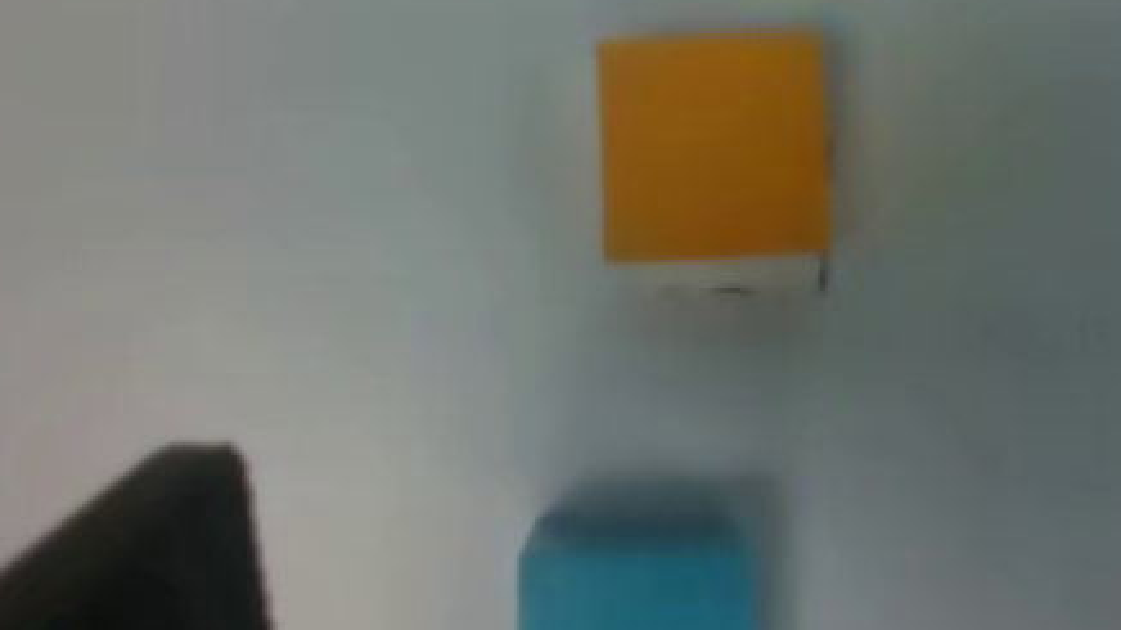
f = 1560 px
Relative to the camera, the orange block @ (710, 147) sits at a depth of twenty-eight centimetres.
The real-world width of the orange block @ (710, 147) is close to four centimetres.
Measured from the camera, the blue block @ (638, 621) is twenty-seven centimetres away.
